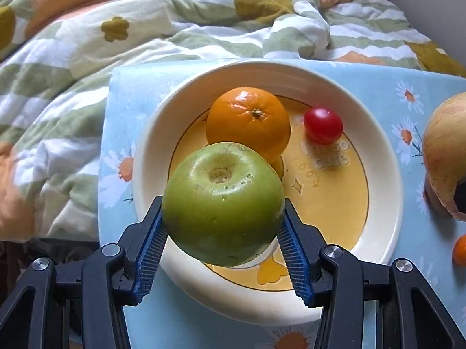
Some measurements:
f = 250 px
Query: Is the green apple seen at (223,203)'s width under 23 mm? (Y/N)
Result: N
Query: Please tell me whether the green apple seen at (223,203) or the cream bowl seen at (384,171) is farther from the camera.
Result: the cream bowl
